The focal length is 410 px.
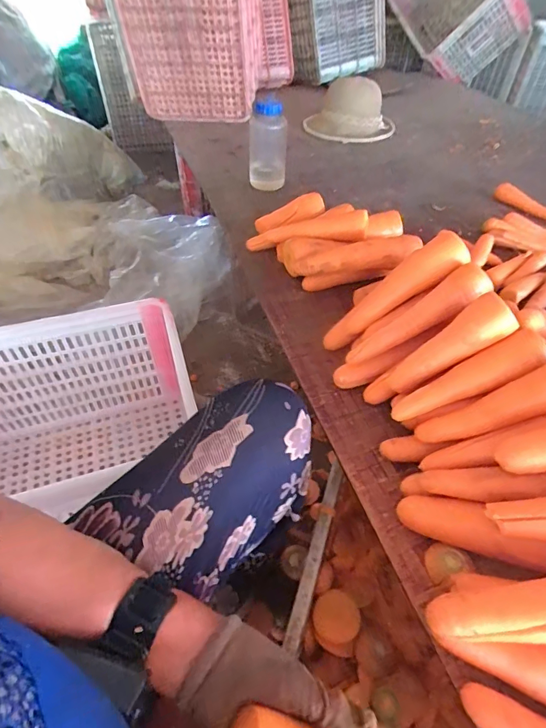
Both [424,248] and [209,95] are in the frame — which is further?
[209,95]

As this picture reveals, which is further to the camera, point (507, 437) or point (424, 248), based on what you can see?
point (424, 248)

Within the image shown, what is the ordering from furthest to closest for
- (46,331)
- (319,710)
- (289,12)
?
(289,12) > (46,331) > (319,710)

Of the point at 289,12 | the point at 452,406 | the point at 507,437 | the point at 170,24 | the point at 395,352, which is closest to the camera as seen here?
the point at 507,437

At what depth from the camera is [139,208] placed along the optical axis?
1.34m

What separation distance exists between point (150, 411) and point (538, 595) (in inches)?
31.06

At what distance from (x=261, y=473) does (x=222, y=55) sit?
1174mm

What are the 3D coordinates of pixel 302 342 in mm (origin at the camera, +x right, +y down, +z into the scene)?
(44, -32, 620)

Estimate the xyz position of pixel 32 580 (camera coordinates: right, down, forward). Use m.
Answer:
(-0.174, 0.156, 0.298)

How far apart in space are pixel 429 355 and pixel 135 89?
1.53 m

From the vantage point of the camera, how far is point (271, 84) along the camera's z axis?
1.48 metres

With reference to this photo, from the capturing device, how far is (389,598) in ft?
1.72

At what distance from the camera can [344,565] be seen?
55.2 centimetres

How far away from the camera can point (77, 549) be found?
33.0 centimetres

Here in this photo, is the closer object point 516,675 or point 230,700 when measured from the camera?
point 230,700

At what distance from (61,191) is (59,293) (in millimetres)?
388

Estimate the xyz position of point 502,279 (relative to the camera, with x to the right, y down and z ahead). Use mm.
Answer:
(387, -142, 696)

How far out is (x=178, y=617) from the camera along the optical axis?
317 mm

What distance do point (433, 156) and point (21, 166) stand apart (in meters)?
1.15

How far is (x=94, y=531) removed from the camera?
0.37 meters

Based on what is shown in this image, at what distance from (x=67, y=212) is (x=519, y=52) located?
1918 mm

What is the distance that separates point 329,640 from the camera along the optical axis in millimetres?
486

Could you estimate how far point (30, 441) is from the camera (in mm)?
877
